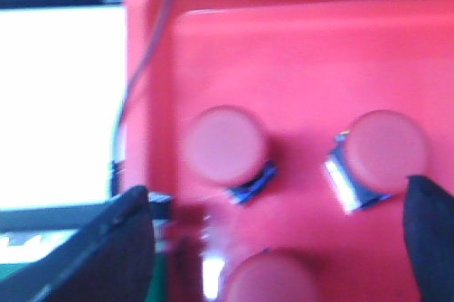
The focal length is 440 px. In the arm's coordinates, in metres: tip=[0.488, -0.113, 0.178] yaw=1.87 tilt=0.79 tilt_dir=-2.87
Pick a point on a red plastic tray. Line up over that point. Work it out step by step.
Red plastic tray: pixel (452, 41)
Where the gripper would land: (281, 246)
Error right in the picture ≈ 0.120 m
Error up in the picture ≈ 0.137 m
Picture right, in the arm's axes = (cos(yaw), sin(yaw)) = (cos(1.87), sin(1.87)) = (-0.295, 0.956)
Picture up, in the arm's axes = (-sin(yaw), cos(yaw)) = (-0.956, -0.295)
Move = error right · picture right + error up · picture up = 0.120 · (-0.295, 0.956) + 0.137 · (-0.956, -0.295) = (-0.166, 0.074) m
Goal = tip + move = (0.488, -0.113) + (-0.166, 0.074) = (0.322, -0.039) m
Length of the move = √((-0.166)² + 0.074²) = 0.182 m
Lined up before moving (within 0.02 m)? 0.182 ≥ 0.02, so no
